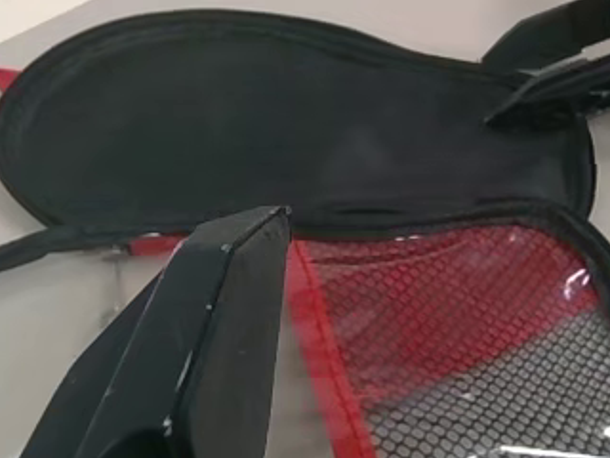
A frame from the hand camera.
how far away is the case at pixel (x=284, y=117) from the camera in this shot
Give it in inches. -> 14.1 inches
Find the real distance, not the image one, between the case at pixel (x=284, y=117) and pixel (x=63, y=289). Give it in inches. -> 4.9 inches
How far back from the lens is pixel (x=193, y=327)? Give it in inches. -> 2.8 inches
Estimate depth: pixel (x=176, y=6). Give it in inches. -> 17.8 inches
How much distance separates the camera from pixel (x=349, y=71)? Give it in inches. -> 14.8 inches
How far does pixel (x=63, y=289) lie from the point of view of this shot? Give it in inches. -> 11.8 inches
